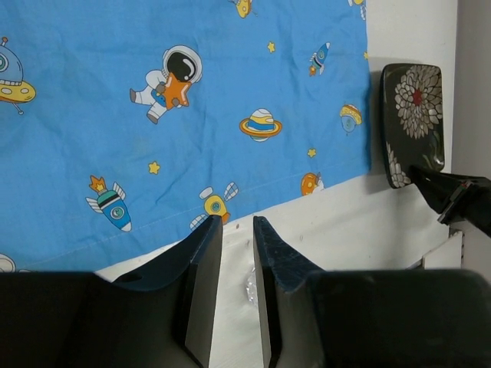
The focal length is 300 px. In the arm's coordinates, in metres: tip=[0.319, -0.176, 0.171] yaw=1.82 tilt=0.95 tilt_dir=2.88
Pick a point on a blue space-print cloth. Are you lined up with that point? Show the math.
Blue space-print cloth: at (156, 115)
Going straight down, the gripper lands at: (145, 192)
Error right in the picture ≈ 0.012 m
Error up in the picture ≈ 0.071 m
Picture right, in the arm's axes = (cos(yaw), sin(yaw)) = (cos(1.82), sin(1.82)) = (-0.247, 0.969)
Picture up, in the arm's axes = (-sin(yaw), cos(yaw)) = (-0.969, -0.247)
Move = error right · picture right + error up · picture up = 0.012 · (-0.247, 0.969) + 0.071 · (-0.969, -0.247) = (-0.072, -0.006) m
New position = tip + move = (0.319, -0.176) + (-0.072, -0.006) = (0.247, -0.182) m
Length of the move = √((-0.072)² + (-0.006)²) = 0.072 m
Lined up (within 0.02 m)? 0.072 ≥ 0.02, so no
